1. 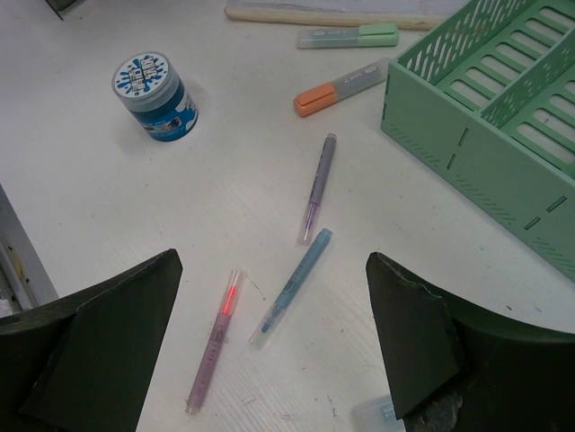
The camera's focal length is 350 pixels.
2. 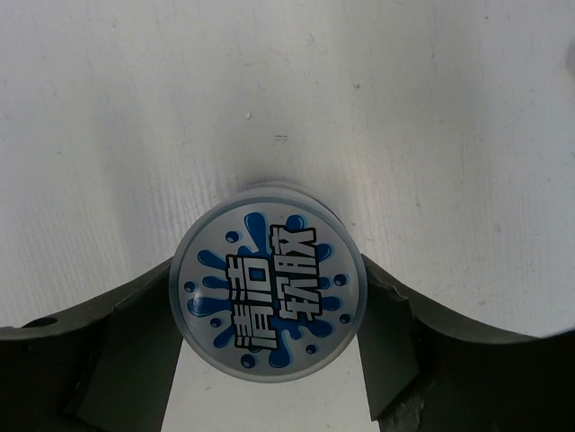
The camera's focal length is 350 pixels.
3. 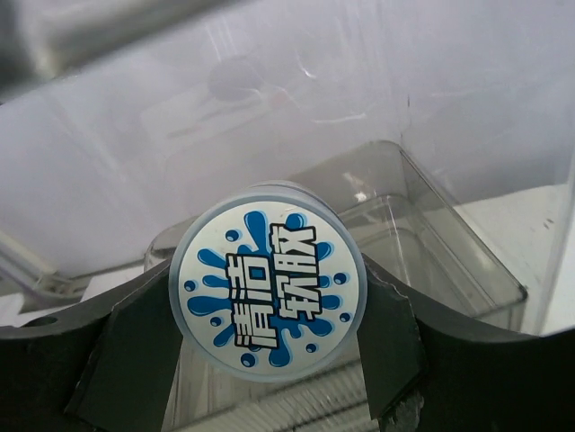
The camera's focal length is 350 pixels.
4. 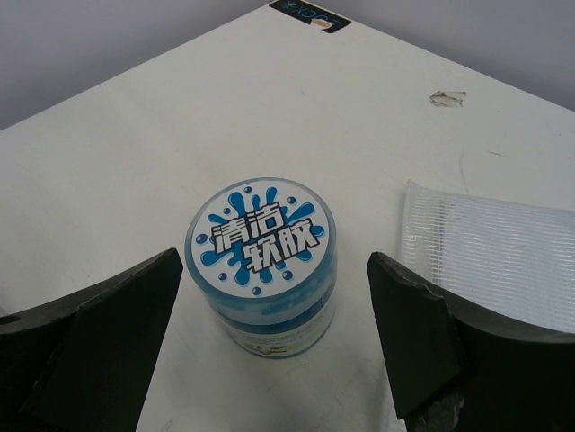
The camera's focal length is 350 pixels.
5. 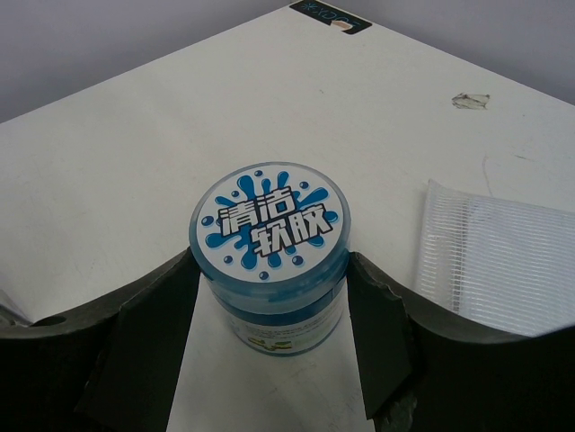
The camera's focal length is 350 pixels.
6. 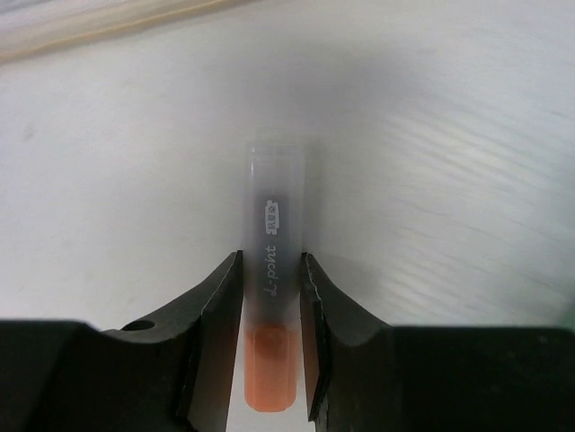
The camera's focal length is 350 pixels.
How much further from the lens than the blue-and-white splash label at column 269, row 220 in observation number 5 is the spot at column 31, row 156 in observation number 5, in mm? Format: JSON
{"value_mm": 155}
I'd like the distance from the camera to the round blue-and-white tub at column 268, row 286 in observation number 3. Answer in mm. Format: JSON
{"value_mm": 106}
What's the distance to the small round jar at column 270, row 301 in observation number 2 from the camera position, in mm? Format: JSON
{"value_mm": 107}
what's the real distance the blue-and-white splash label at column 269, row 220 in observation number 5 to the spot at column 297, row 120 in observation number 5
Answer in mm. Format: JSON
{"value_mm": 176}
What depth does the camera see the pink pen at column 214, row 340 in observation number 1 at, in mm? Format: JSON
{"value_mm": 300}
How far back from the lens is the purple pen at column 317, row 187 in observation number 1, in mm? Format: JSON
{"value_mm": 341}
